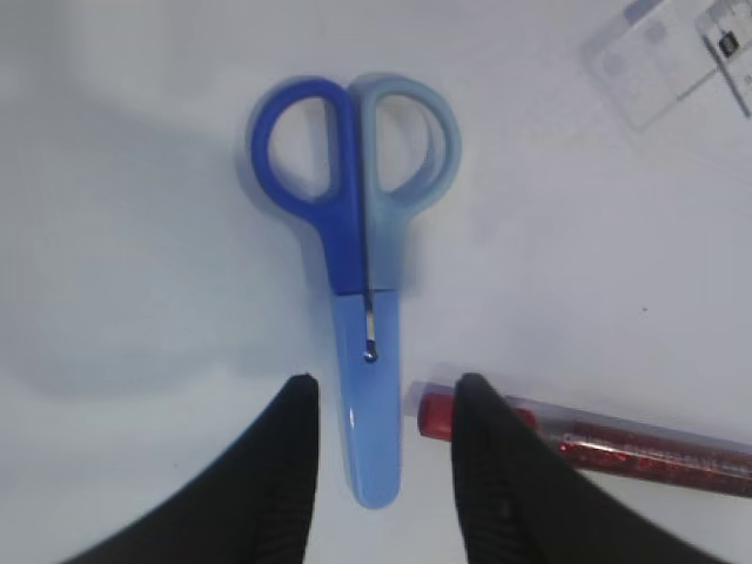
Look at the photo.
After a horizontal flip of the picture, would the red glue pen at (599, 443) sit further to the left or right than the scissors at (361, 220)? left
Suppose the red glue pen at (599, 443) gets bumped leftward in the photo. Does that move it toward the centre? yes
